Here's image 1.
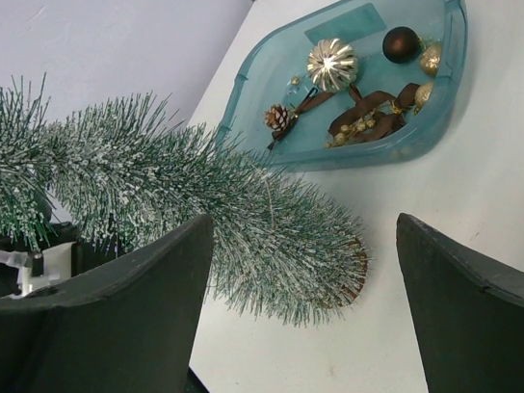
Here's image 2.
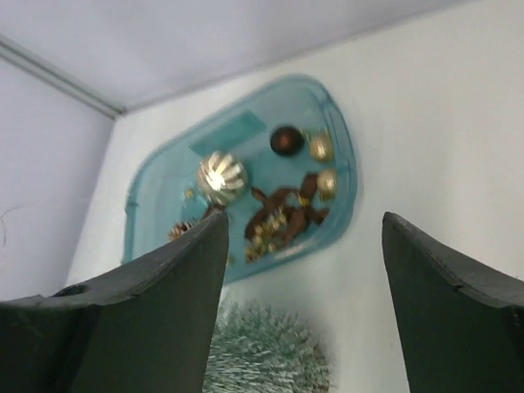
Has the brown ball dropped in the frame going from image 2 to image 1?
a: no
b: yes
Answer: a
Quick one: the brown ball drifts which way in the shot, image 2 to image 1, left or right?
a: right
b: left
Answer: a
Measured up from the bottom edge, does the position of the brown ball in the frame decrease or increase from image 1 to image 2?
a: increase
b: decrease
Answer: b
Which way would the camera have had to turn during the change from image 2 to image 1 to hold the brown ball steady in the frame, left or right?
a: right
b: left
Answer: a
